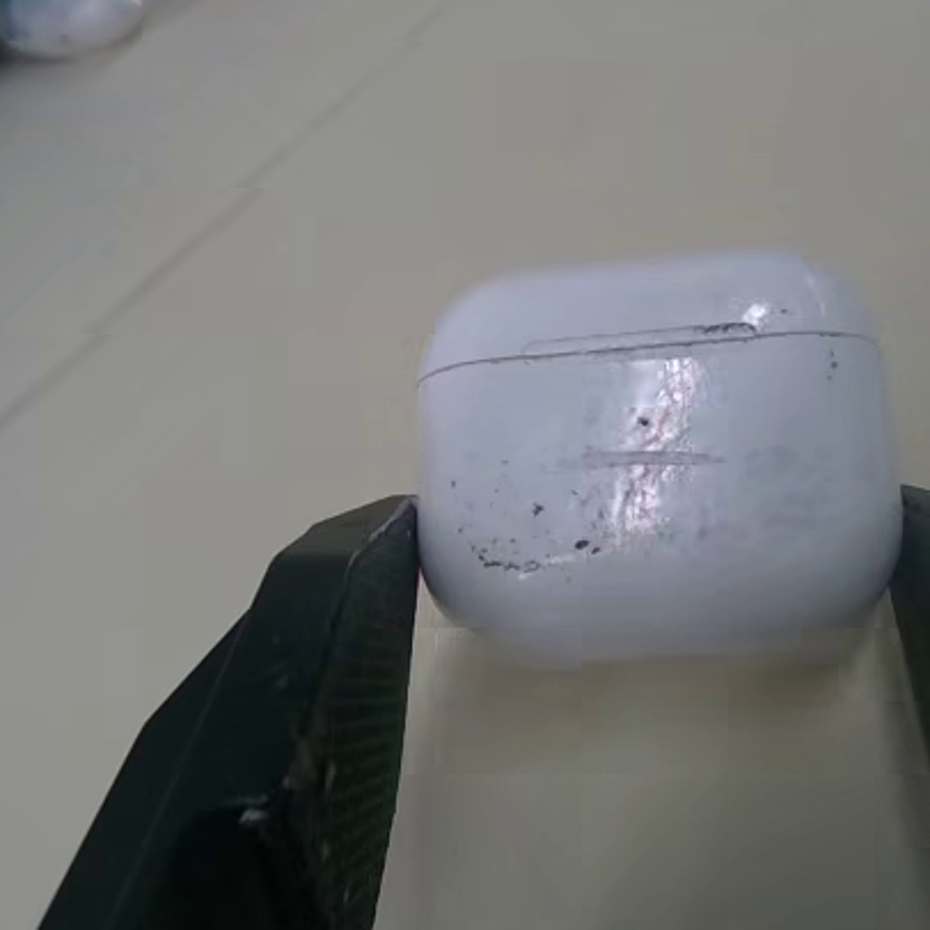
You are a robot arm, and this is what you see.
[request] Before the grasp: does the white pill-shaped earbud case near (660, 454) fit within a 25 mm grip aperture? Return a boolean.
[reply] false
[request] What's the z-distance of the white pill-shaped earbud case near (660, 454) from the camera?
[reply] 92 mm
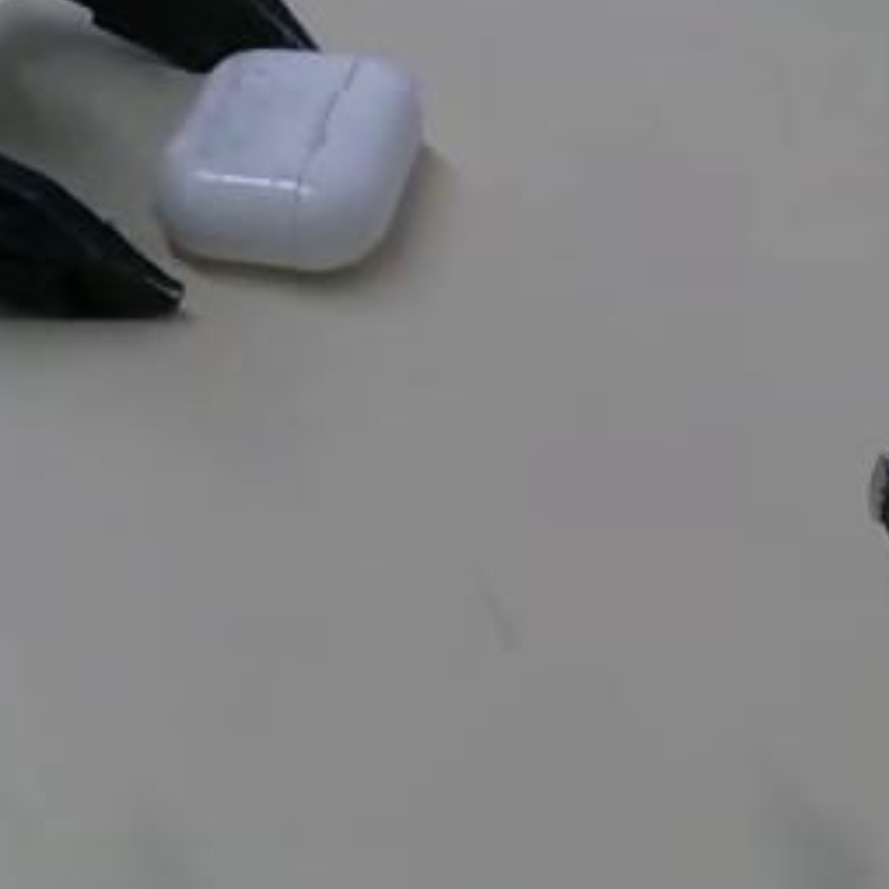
[request] Before the grasp: does the small white glossy earbud case fit within a 88 mm grip aperture? Return a boolean.
[reply] true
[request] What's the z-distance of the small white glossy earbud case from the camera?
[reply] 257 mm
